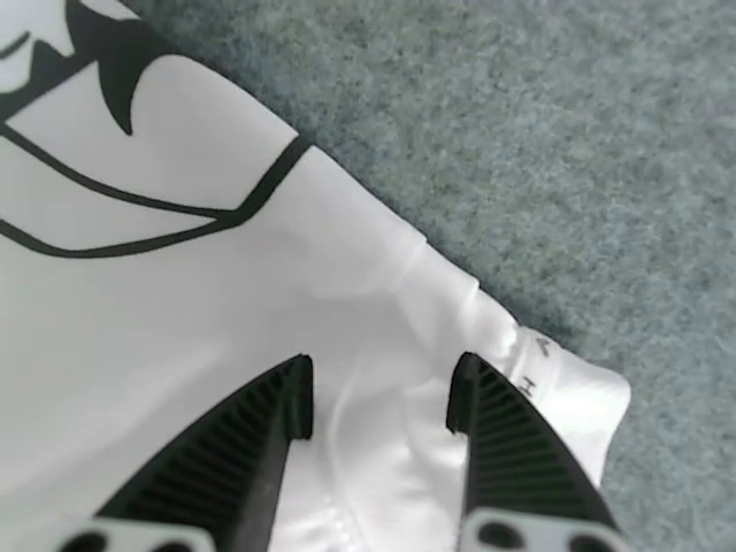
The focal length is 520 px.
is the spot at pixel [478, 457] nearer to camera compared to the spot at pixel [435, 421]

yes

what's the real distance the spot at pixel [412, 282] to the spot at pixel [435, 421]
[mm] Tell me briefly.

Just about 36 millimetres.

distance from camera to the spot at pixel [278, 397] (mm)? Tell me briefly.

Somewhere near 112 millimetres.

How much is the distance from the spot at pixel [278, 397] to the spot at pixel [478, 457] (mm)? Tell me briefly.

Estimated: 44 millimetres.

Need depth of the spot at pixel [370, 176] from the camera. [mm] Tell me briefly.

143 millimetres from the camera.

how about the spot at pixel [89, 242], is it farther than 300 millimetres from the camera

no

